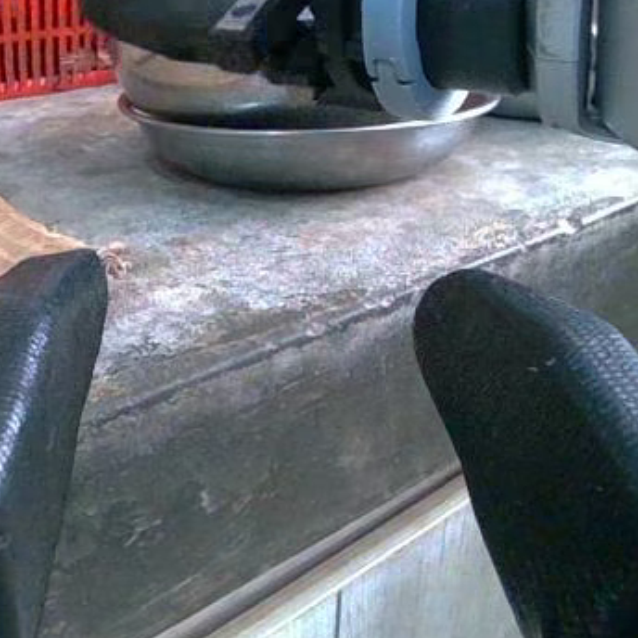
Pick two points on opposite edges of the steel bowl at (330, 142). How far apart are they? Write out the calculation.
Physical size ≈ 12.5 cm
Opposite edges: (151, 144), (462, 142)
Apparent size = √((462 − 151)² + (144 − 142)²) = 311 px
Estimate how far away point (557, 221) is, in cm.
26.3
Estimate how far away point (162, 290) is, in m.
0.218
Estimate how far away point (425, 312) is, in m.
0.106
